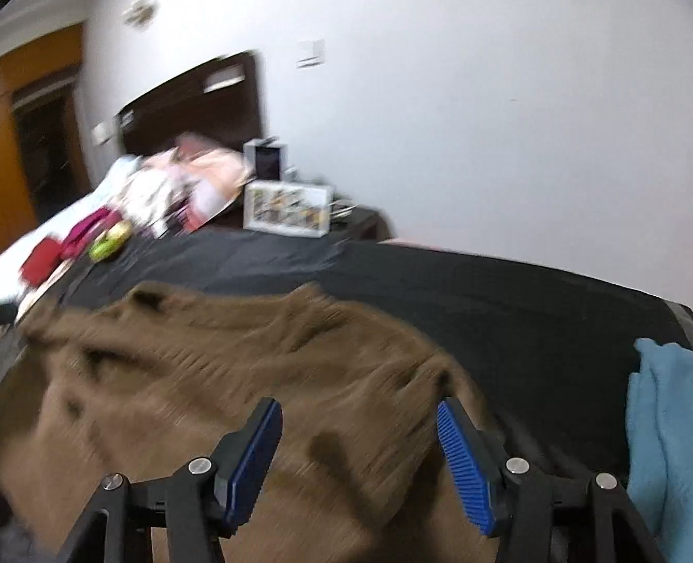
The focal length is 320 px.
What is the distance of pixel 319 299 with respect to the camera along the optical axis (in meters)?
0.281

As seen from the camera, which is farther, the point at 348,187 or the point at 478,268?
the point at 348,187

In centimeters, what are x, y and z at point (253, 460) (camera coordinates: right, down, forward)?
(-2.7, 4.9, 7.7)

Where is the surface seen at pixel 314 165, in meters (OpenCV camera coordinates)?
(-0.118, -0.423, 1.108)

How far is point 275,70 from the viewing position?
3.203ft

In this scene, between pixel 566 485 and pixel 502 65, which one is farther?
pixel 502 65

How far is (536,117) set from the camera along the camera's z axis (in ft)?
2.133

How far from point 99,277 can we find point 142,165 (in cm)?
132.3

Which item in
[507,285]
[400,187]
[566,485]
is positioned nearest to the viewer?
[566,485]

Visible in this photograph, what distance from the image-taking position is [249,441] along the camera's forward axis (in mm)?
81

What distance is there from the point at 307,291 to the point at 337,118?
0.878 meters

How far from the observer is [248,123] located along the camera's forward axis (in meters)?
1.104

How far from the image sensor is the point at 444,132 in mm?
818

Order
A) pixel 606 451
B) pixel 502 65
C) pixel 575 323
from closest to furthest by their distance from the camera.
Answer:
1. pixel 606 451
2. pixel 575 323
3. pixel 502 65

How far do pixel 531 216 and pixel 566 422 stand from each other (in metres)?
0.750

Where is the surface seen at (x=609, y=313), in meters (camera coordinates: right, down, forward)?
(0.327, 0.027, 0.300)

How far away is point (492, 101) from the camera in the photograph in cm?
69.5

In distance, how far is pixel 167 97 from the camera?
130.1 cm

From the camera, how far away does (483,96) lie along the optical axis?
2.300ft

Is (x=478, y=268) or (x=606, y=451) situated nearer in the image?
(x=606, y=451)

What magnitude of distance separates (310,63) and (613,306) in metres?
1.074

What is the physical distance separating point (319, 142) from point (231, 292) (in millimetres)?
847

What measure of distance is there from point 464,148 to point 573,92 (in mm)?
365
